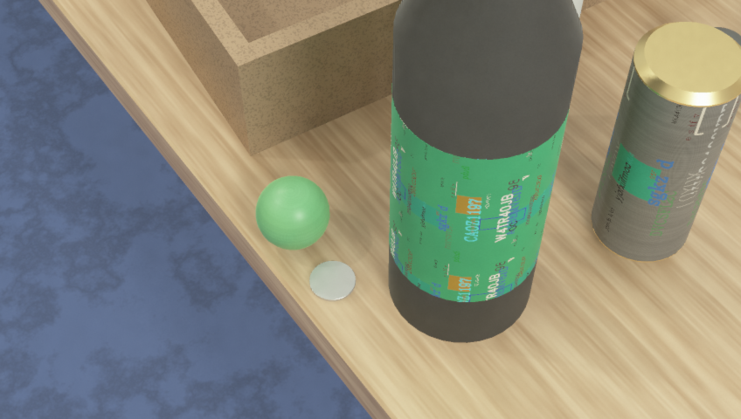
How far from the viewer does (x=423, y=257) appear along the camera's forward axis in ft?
1.732

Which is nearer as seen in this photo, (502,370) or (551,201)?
(502,370)

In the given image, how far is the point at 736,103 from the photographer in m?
0.511

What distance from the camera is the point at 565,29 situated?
430 mm

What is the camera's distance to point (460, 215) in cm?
49.0

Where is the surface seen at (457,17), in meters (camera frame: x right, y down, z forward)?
(0.032, -0.071, 0.416)

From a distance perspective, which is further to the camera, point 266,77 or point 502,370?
point 266,77

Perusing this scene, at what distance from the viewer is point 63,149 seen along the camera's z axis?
1.702 metres

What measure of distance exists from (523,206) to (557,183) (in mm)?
153

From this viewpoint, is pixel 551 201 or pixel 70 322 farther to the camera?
pixel 70 322

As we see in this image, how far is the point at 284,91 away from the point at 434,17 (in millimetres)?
215

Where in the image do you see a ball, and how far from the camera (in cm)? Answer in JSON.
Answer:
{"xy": [292, 212], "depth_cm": 58.3}

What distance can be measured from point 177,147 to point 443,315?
0.198 m

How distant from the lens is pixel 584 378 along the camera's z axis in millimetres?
566

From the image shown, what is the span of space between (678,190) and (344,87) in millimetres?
203

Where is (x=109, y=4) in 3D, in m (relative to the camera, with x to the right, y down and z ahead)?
(-0.168, -0.132, 0.726)

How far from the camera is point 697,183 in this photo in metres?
0.552

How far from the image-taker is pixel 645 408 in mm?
556
